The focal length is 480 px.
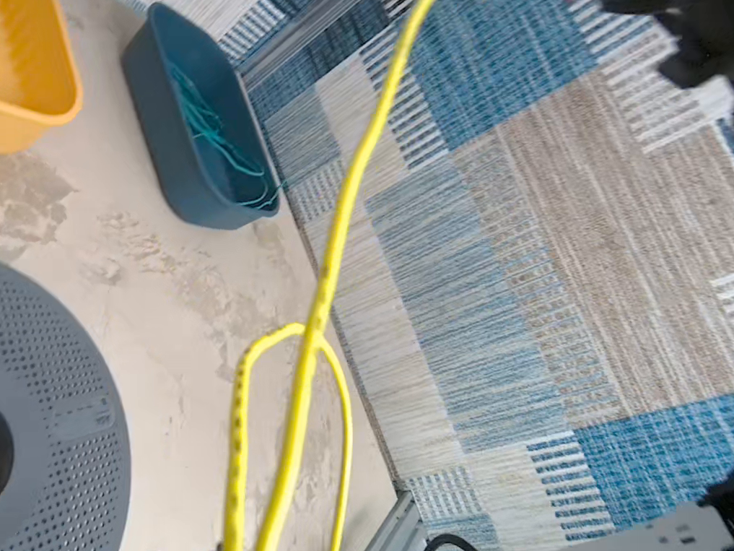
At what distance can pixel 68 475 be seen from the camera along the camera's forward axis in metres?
0.221

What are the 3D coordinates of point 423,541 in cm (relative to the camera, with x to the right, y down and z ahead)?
(7.8, 38.4, 77.6)

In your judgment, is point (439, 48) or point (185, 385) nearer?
point (185, 385)

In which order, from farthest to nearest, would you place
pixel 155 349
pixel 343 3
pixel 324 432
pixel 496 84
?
pixel 343 3
pixel 496 84
pixel 324 432
pixel 155 349

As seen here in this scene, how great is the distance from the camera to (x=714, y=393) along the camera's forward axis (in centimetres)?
69.9

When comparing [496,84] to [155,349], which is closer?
[155,349]

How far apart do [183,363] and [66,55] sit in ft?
0.869

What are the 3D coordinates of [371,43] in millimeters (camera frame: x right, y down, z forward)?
(-5, -346, 831)

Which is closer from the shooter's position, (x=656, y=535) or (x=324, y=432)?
(x=656, y=535)

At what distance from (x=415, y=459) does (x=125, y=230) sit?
1.905ft

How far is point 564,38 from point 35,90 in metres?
0.660

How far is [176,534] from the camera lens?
350mm

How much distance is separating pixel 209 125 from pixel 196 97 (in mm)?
46

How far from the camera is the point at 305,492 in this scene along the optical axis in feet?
1.771

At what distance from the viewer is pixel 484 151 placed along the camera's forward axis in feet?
2.550

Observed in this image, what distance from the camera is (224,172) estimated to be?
24.82 inches

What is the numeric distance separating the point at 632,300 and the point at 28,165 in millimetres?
710

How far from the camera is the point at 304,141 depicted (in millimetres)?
870

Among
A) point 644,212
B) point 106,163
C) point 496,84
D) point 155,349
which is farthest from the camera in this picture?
point 496,84

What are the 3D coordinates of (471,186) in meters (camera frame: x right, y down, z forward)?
(0.138, -0.119, 0.784)

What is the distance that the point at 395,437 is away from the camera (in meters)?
0.820

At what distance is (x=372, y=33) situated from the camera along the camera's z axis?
0.831 metres

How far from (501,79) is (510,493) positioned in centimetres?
55.2
